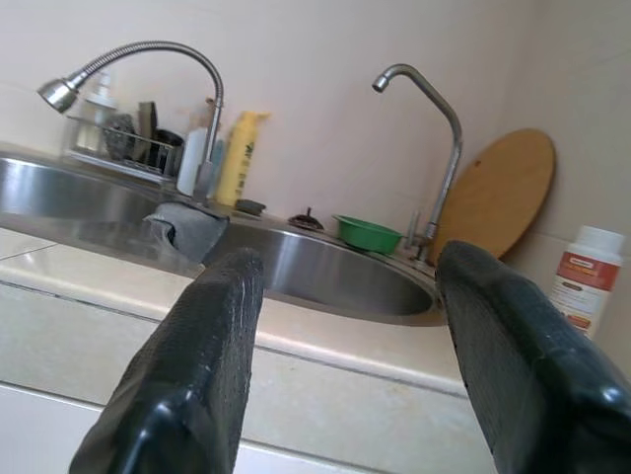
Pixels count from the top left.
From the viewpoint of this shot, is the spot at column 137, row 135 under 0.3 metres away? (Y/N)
N
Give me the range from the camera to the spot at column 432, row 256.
roughly 0.781 metres
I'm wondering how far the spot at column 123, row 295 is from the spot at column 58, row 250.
roughly 0.087 metres
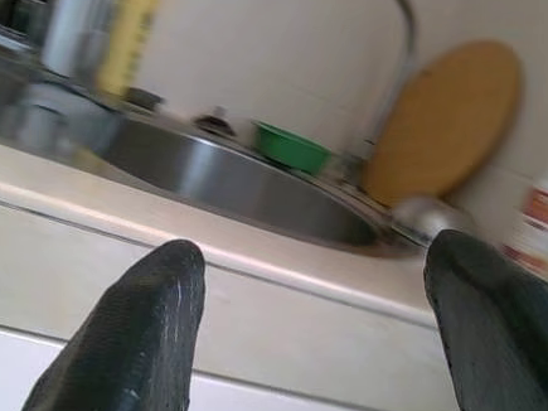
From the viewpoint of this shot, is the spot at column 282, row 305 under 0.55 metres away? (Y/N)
Y
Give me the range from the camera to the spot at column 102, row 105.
roughly 0.650 metres
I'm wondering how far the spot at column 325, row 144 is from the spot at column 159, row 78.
roughly 0.306 metres
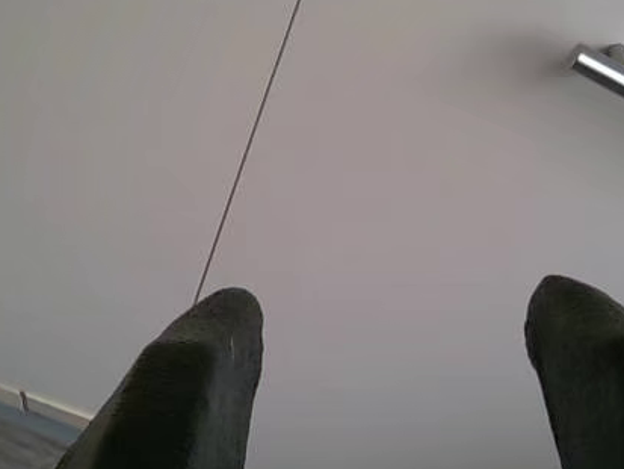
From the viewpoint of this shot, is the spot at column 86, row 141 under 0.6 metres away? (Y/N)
Y
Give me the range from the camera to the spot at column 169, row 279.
roughly 0.500 metres
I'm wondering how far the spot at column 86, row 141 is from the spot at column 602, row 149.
roughly 0.315 metres
